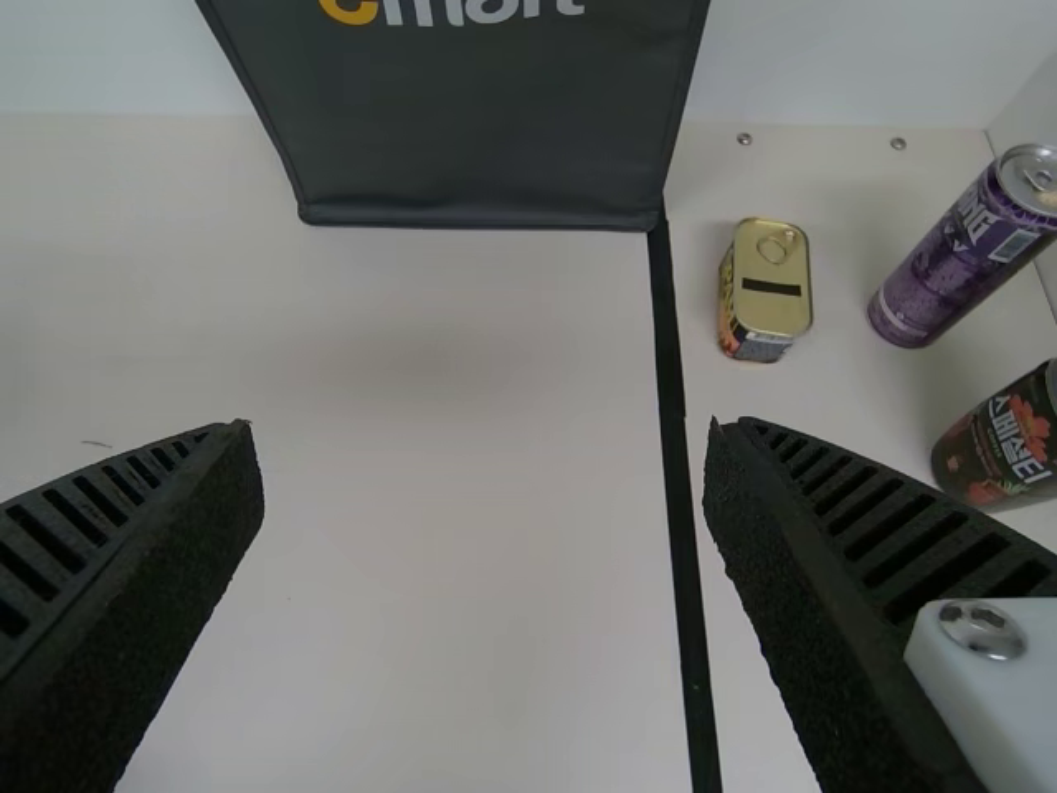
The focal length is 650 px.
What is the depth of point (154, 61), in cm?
54.0
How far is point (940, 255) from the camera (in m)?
0.422
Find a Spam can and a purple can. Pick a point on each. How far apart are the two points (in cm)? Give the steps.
Spam can: at (765, 271), depth ≈ 47.0 cm
Purple can: at (1000, 223), depth ≈ 37.9 cm
Gap across the image ≈ 10.7 cm
Depth gap = 47.0 − 37.9 = 9.1 cm
Total distance = √(gap across the image² + depth gap²) = √(10.7² + 9.1²) = 14.0 cm
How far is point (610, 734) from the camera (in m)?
0.383
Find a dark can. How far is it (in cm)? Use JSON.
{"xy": [993, 458], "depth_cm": 39.2}
